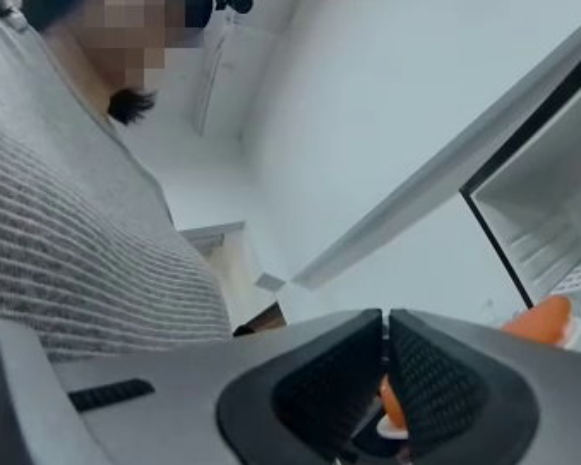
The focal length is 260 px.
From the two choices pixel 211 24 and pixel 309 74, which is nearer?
pixel 309 74

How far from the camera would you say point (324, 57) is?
1.256m

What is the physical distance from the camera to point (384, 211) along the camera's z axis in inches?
48.87

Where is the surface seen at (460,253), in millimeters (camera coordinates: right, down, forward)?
(692, 110, 934)

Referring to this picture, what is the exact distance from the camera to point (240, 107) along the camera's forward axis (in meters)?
2.244

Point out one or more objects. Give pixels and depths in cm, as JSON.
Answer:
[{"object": "carrot", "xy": [544, 321], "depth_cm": 13.4}]

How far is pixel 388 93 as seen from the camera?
941 millimetres

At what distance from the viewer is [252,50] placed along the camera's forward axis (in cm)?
171.6

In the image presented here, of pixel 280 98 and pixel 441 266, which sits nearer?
pixel 441 266

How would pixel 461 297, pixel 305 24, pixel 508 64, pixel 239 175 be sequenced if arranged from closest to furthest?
pixel 508 64 → pixel 461 297 → pixel 305 24 → pixel 239 175

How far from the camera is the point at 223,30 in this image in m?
1.444

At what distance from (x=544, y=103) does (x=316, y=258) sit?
1.594 metres

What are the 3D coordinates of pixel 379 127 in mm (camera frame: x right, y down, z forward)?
(373, -458, 1028)

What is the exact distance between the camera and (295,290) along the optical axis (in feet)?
7.408

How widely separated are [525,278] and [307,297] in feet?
6.329

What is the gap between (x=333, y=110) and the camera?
128.0 cm

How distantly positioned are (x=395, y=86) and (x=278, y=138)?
111.1 cm

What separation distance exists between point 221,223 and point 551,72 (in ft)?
7.510
